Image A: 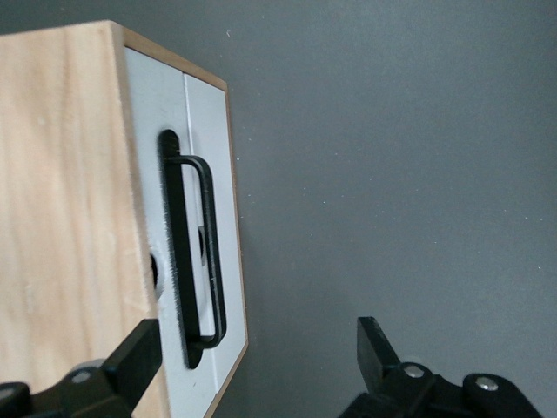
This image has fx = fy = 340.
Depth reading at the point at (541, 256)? Roughly 37.7 centimeters from the viewpoint.
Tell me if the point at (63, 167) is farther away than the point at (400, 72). no
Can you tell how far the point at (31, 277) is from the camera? 24.9 centimeters or so.
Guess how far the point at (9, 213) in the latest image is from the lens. Maybe 24.3 centimeters.
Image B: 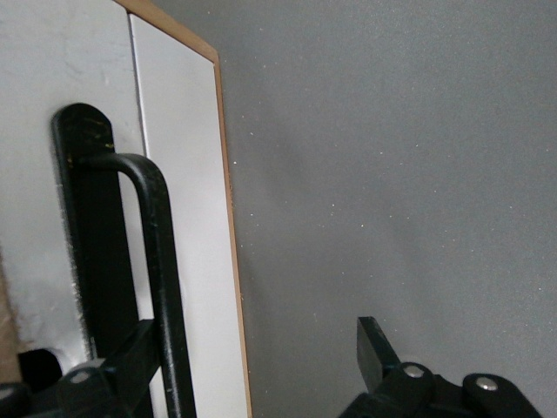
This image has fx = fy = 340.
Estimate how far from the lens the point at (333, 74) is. The camera is 26.3 centimeters from the point at (333, 74).
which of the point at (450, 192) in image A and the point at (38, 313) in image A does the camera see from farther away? The farther one is the point at (450, 192) in image A.
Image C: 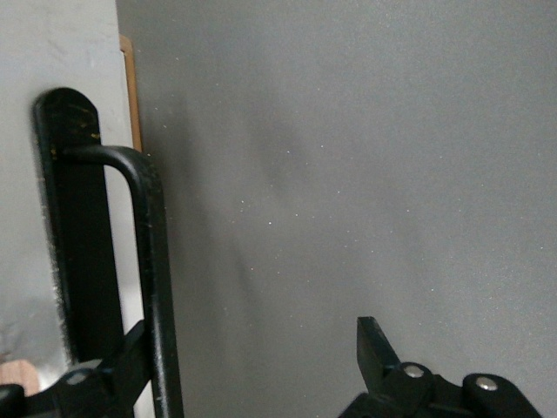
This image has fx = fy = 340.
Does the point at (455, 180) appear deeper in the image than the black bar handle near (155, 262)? yes
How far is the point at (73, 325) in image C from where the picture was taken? The point at (73, 325) in image C sits about 14.0 centimeters away.
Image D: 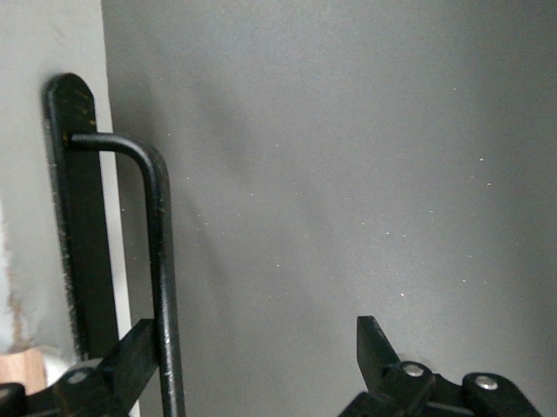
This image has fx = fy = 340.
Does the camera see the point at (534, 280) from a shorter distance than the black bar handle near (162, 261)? no
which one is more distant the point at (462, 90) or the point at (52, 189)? It would be the point at (462, 90).
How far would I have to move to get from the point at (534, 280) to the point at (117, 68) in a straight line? 40.4 centimeters
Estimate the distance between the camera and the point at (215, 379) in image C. 31.8 centimeters, roughly.
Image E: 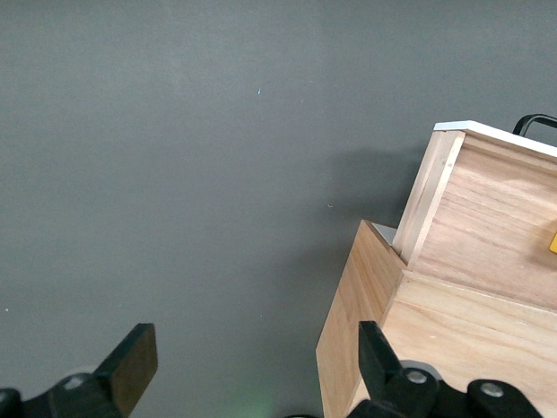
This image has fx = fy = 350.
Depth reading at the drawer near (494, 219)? It's about 43.6 centimeters away.
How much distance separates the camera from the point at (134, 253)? The depth is 58.4 centimeters.
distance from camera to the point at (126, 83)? Roughly 51.6 centimeters from the viewpoint.
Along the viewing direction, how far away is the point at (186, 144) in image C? Approximately 28.1 centimeters.
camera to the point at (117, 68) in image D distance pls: It's roughly 25.9 centimeters from the lens.
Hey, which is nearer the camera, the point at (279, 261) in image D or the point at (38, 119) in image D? The point at (38, 119) in image D, I think.
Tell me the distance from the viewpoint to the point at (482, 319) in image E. I'd estimate 36.2 centimeters.
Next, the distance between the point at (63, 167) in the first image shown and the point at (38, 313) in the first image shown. Around 11.7 centimeters.
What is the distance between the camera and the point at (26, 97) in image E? Roughly 52.5 centimeters from the viewpoint.
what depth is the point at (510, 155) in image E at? I'd estimate 37.8 centimeters.
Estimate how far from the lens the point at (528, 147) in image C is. Around 23.6 centimeters.
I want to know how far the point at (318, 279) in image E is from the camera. I'd say 58.8 centimeters.
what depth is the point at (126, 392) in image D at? Somewhere near 11.8 centimeters.
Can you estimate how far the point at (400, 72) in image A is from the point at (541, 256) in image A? Roughly 26.0 centimeters.
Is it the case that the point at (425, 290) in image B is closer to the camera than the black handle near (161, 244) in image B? no
